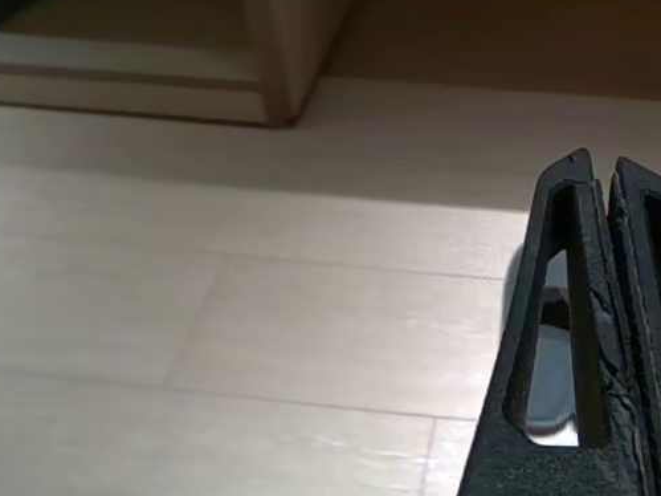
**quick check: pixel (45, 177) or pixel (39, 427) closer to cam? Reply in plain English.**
Pretty sure it's pixel (39, 427).

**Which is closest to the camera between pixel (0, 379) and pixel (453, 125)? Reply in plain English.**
Pixel (0, 379) is the nearer one.

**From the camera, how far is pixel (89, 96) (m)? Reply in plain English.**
Depth: 1.30 m.

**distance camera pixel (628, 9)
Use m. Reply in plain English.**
1.37 m or so.

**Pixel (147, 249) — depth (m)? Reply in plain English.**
It's roughly 1.12 m from the lens.

